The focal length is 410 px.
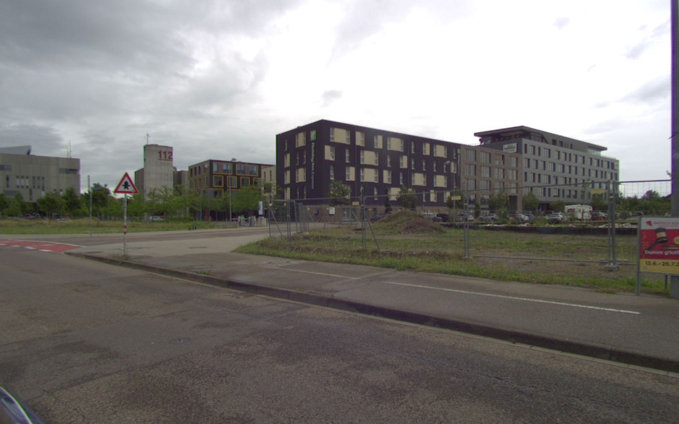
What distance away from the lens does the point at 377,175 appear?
72.4m

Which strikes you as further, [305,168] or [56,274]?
[305,168]

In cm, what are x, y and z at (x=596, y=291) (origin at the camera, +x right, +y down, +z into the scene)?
(448, 136, 696)

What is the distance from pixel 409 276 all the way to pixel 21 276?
11210 mm

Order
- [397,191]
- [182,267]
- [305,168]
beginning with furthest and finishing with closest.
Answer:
[397,191], [305,168], [182,267]

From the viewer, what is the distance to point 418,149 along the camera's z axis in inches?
3106

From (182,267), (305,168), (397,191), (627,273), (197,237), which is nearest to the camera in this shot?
(627,273)

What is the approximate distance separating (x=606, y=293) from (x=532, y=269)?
339cm

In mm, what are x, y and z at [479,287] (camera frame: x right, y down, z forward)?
(2718, 1418, 7784)

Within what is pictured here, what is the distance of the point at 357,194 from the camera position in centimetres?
6952

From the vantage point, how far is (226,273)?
1063 cm

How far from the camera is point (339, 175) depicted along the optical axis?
67329mm

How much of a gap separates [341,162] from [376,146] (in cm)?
879

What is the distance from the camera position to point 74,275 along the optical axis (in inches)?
470

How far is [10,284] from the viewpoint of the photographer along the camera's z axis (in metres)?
10.5

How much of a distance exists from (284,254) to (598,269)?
9.24 m

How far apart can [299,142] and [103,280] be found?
61.4 meters

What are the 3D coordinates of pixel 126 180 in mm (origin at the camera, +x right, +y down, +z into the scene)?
(-7418, -1074, 14344)

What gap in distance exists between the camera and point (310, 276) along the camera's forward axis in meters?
9.75

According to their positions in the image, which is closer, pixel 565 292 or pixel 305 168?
pixel 565 292

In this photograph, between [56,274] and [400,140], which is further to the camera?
[400,140]

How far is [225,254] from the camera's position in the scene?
660 inches

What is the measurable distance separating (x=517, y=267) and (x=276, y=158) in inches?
2757
